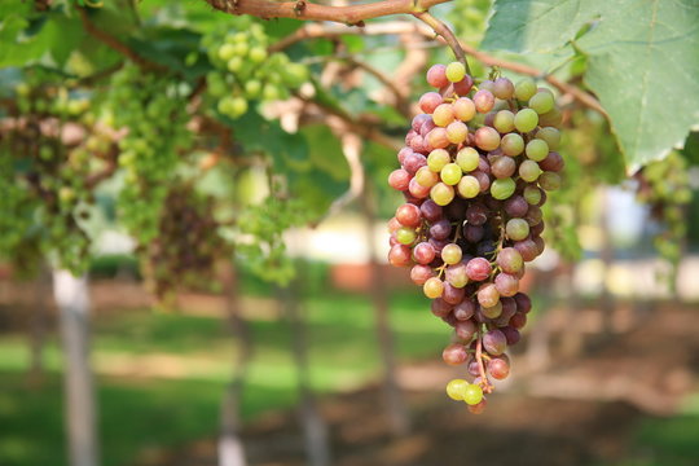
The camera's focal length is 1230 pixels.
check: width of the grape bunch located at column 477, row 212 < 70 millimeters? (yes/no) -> no
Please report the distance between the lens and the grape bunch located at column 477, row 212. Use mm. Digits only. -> 1019
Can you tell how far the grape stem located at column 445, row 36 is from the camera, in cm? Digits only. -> 99
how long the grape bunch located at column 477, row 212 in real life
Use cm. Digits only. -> 27
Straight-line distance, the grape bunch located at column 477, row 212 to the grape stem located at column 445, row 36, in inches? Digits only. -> 6
